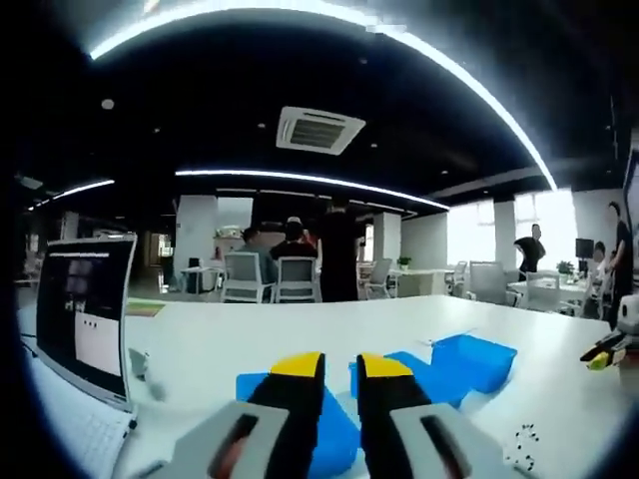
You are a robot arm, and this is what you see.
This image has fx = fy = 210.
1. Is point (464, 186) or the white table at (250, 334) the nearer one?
white table at (250, 334)
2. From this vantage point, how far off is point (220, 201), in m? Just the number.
3.547
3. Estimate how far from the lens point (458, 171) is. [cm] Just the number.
315.7
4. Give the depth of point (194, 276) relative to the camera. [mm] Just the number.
3375
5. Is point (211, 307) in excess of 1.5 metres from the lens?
no
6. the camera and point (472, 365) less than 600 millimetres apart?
yes
